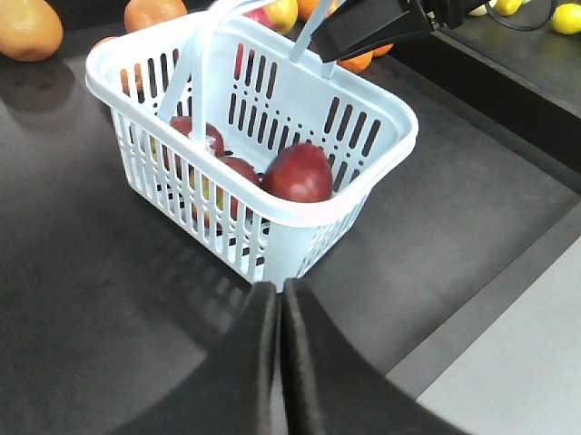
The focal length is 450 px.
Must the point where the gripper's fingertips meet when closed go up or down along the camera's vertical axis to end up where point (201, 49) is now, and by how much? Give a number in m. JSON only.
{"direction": "up", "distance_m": 0.124}

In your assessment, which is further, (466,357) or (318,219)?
(466,357)

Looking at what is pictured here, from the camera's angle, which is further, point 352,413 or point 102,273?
point 102,273

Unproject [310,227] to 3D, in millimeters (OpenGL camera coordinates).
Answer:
(21, -18, -314)

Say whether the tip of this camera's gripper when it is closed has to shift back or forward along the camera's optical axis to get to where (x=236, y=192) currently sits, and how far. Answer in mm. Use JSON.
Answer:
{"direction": "forward", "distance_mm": 197}

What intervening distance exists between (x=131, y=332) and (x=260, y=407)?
0.355m

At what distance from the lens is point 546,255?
46.2cm

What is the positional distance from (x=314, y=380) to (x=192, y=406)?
1.9cm

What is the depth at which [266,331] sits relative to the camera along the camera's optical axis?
0.089 m

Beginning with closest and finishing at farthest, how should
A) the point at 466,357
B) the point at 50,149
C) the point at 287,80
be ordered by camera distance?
the point at 466,357 < the point at 287,80 < the point at 50,149

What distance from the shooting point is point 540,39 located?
95.1 cm

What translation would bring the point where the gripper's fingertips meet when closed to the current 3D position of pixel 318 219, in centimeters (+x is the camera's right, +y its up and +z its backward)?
(2.5, 1.7, -19.0)

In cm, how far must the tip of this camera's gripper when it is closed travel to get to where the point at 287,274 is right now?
27.5

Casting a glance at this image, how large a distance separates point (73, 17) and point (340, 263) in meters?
0.566

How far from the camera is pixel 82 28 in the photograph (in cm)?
71.6

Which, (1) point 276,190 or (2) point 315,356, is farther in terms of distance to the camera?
(1) point 276,190

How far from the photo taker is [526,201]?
22.82 inches

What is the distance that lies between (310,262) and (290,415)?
0.339 m

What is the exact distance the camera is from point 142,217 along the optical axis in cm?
47.4

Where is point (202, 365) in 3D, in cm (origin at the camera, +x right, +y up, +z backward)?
(-1.3, -2.8, -7.7)

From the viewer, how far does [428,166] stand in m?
0.604

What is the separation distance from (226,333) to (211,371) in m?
0.014

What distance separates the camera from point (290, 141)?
0.514 meters

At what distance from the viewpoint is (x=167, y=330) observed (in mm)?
392

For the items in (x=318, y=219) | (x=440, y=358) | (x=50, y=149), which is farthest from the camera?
(x=50, y=149)

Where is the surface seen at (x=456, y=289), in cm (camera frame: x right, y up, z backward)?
(18.0, -9.1, -46.7)

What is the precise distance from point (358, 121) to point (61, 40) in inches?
17.83
